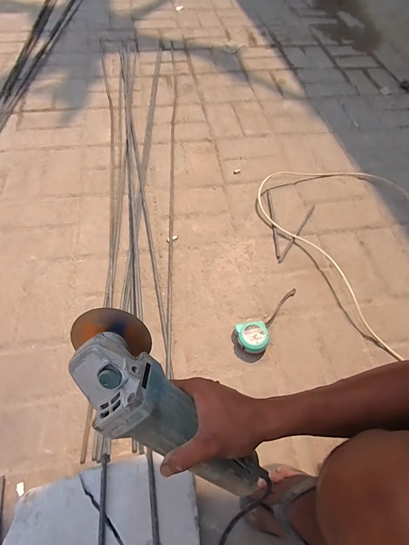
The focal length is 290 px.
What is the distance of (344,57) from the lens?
1.392 m

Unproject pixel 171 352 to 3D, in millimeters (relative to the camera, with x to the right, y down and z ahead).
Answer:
(-70, 170, 627)

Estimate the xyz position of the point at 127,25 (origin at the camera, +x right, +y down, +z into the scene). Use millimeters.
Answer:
(-388, -1242, 1476)

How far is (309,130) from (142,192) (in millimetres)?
660

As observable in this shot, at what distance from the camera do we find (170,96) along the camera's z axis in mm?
1144

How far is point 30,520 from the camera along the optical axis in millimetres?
423

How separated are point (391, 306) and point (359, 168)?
0.503 metres

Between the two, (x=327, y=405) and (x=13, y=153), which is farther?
(x=13, y=153)

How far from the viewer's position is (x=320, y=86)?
1.261m

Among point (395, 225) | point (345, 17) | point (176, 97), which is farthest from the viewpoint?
point (345, 17)

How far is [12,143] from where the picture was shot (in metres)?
0.947

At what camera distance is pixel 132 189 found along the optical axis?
85.7 cm

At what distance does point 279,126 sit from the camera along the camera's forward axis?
1064mm

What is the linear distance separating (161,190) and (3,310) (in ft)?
1.679

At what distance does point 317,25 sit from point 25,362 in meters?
2.028

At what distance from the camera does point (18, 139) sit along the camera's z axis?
0.958 m

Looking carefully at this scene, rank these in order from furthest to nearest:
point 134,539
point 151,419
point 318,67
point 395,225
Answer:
point 318,67 → point 395,225 → point 134,539 → point 151,419

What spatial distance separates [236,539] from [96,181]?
2.912 feet

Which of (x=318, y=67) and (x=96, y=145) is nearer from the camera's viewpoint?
(x=96, y=145)

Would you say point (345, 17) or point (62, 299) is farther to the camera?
point (345, 17)

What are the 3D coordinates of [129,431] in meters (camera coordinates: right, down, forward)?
(-0.070, 0.149, 0.277)

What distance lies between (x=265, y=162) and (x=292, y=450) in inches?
31.26

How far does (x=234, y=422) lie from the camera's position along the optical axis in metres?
0.301
